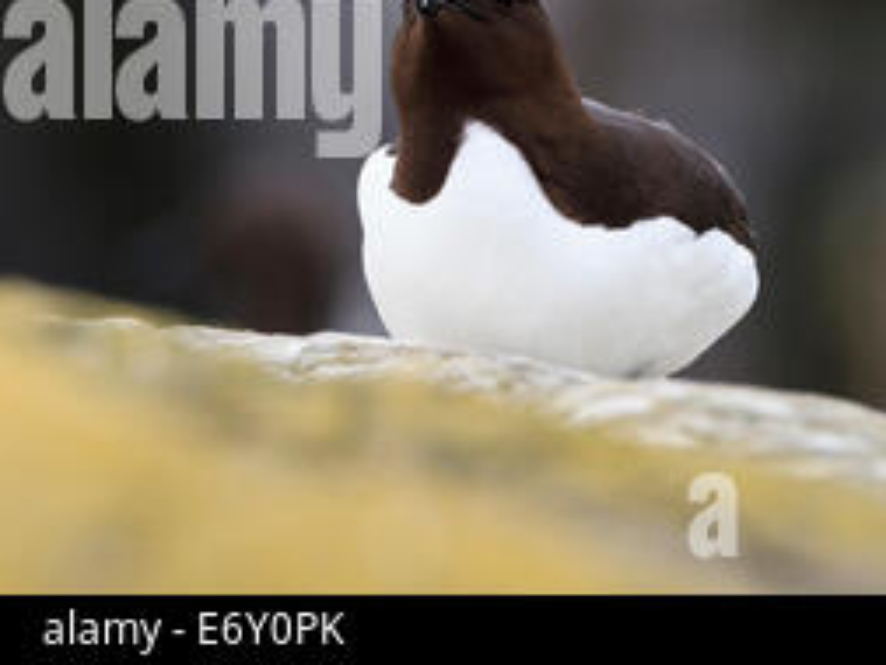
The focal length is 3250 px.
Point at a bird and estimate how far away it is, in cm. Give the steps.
Position in the image: (537, 197)
Endpoints: (393, 43), (695, 358)
Span in the image = √((695 − 393)² + (358 − 43)²) = 436 px
True span ≈ 20.0 cm
Depth = focal length × true span ÷ span in the image = 3250 × 20.0 ÷ 436 = 149.1 cm
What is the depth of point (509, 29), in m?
1.481
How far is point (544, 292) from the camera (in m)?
1.474
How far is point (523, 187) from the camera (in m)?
1.481
